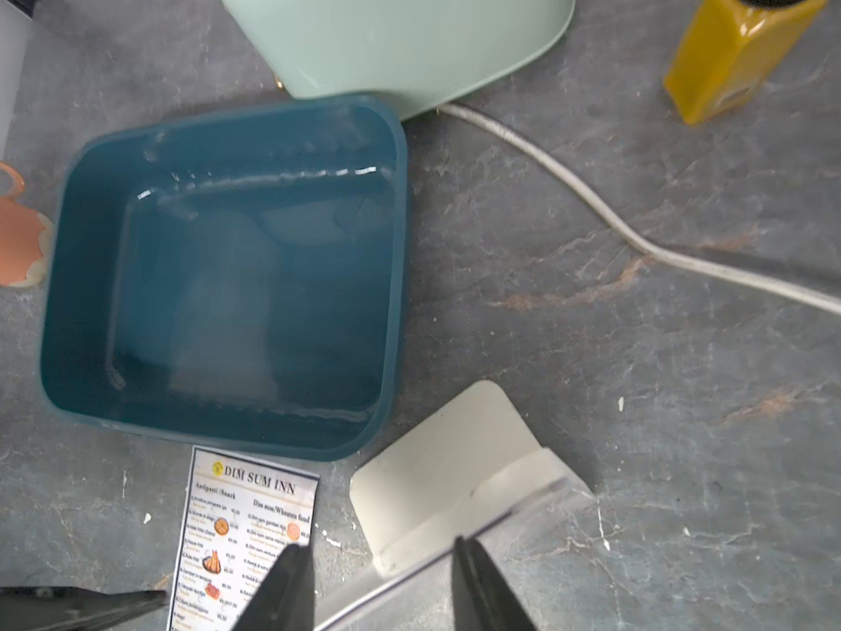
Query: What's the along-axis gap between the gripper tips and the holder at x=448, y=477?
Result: 6.6in
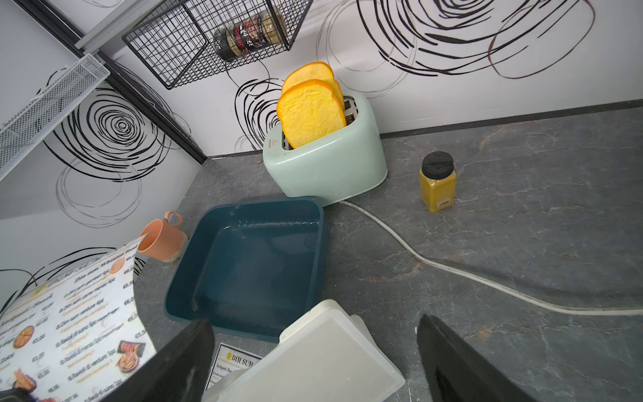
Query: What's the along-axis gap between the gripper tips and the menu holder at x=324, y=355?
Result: 2.8in
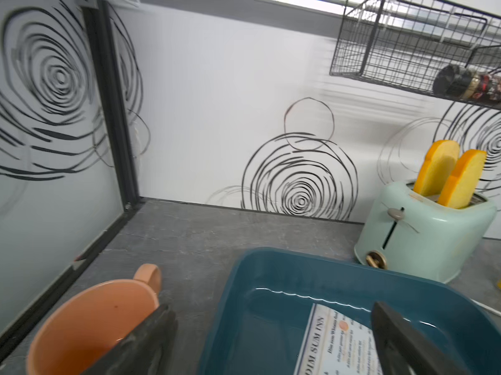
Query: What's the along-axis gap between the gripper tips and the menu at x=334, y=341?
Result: 4.1in
